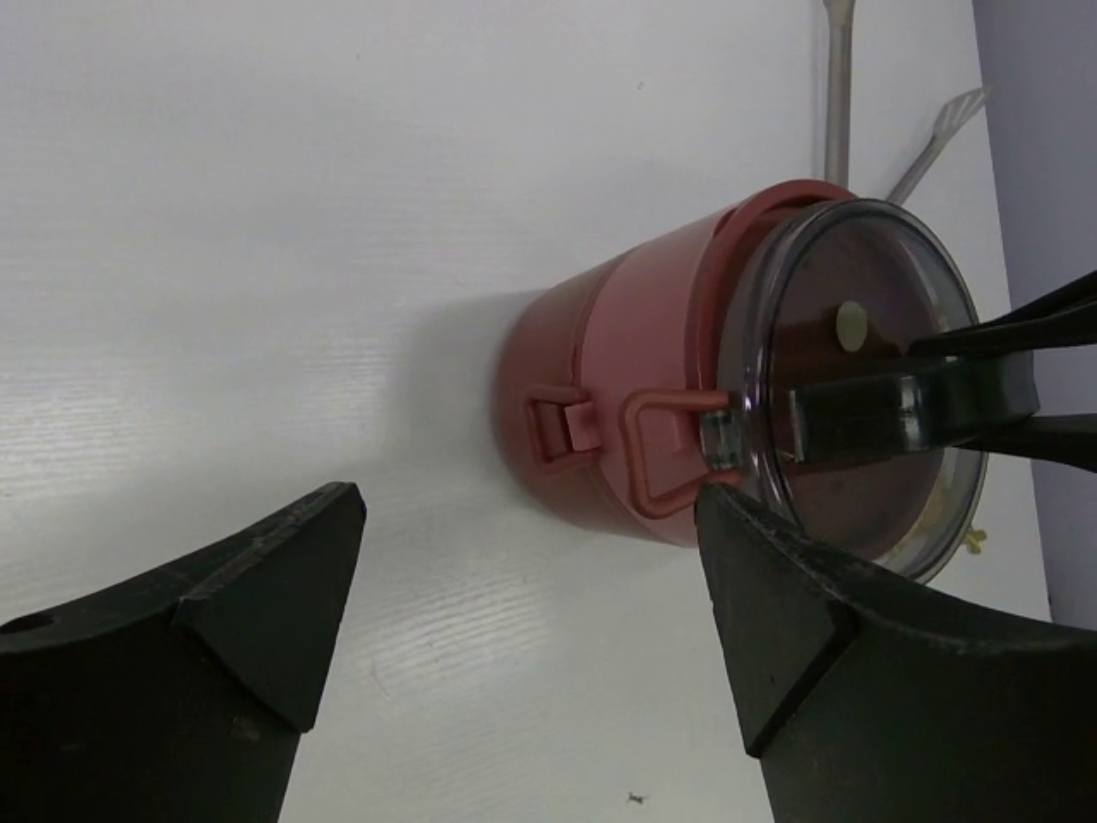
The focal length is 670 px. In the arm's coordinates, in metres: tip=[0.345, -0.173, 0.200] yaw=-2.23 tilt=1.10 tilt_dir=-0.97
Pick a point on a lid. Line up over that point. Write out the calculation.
Lid: pixel (851, 282)
Going straight down, the gripper lands at: (331, 502)
Offset right in the image ≈ 0.127 m
Offset up in the image ≈ 0.072 m
Image right, in the arm's axes = (cos(yaw), sin(yaw)) = (cos(-2.23), sin(-2.23)) = (-0.612, -0.790)
Image up, in the arm's axes = (-sin(yaw), cos(yaw)) = (0.790, -0.612)
Move = offset right × image right + offset up × image up = 0.127 × (-0.612, -0.790) + 0.072 × (0.790, -0.612) = (-0.021, -0.144) m
Target = tip + move = (0.345, -0.173) + (-0.021, -0.144) = (0.324, -0.317) m
Length of the move = √((-0.021)² + (-0.144)²) = 0.146 m
Lined up before the move (within 0.02 m)? 0.146 ≥ 0.02, so no
